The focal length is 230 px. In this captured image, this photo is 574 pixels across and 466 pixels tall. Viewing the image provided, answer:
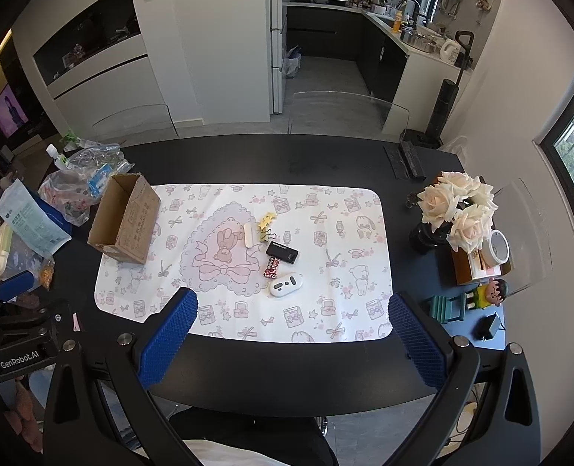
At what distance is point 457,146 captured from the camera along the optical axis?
133.1cm

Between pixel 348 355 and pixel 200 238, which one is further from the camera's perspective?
pixel 200 238

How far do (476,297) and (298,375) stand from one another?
50.6 centimetres

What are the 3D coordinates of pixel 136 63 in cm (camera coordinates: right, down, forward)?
(-118.2, -129.2, 111.6)

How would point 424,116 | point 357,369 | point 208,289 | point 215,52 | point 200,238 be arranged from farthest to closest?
point 424,116
point 215,52
point 200,238
point 208,289
point 357,369

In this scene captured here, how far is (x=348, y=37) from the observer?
206.3 centimetres

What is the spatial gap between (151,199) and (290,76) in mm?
2237

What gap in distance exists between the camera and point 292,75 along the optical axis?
2.053 metres

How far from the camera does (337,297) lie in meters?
0.488

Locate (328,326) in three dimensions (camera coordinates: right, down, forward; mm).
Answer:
(89, 203, 462)

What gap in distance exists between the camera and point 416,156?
0.651 metres

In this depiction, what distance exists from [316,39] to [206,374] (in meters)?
3.330

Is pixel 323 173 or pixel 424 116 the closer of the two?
pixel 323 173

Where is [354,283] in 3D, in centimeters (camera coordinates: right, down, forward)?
(15.4, 11.6, 50.2)

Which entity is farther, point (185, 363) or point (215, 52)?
point (215, 52)

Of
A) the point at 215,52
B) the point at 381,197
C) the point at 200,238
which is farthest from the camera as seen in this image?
the point at 215,52

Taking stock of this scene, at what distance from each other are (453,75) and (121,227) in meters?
2.066

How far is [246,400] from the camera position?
0.391 metres

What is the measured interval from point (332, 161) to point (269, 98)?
1.292 m

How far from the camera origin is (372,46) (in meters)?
1.653

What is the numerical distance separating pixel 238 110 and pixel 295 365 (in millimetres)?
1824

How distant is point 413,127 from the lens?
1.609 meters

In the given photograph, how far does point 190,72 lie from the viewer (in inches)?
50.84
